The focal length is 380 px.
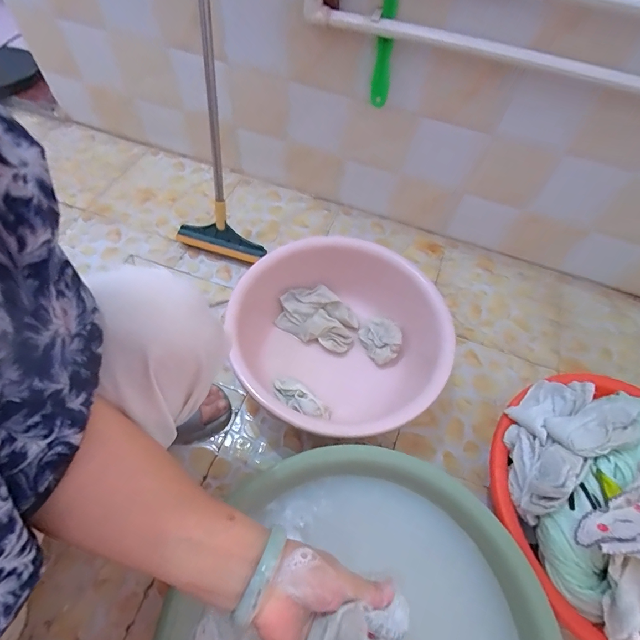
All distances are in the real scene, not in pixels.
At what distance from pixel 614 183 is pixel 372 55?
57.6 centimetres

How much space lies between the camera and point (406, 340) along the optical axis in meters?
0.765

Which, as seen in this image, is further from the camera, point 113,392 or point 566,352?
point 566,352

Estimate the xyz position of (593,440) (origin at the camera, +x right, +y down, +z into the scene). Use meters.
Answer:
(0.373, 0.165, 0.516)

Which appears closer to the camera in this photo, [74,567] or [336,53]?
[74,567]

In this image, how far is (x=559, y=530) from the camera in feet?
1.596

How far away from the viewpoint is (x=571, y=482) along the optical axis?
490mm

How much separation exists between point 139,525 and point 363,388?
561 millimetres

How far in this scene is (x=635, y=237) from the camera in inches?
34.34

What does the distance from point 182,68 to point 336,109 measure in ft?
1.255

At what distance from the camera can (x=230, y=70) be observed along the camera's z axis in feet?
2.709

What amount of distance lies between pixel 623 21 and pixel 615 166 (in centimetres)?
28.3

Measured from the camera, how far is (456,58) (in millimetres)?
639

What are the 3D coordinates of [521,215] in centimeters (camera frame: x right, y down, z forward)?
(48.2, -25.1, 90.3)

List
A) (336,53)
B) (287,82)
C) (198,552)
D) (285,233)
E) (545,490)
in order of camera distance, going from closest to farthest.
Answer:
(198,552)
(545,490)
(336,53)
(287,82)
(285,233)

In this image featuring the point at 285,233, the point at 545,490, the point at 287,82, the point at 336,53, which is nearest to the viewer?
the point at 545,490

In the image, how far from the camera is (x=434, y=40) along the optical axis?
0.635 metres

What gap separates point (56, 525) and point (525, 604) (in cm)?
51.3

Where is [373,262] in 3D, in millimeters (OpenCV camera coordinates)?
(107, -116, 753)

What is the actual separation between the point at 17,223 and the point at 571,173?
98.2cm

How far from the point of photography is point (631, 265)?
90.9 cm

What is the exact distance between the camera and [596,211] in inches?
33.80
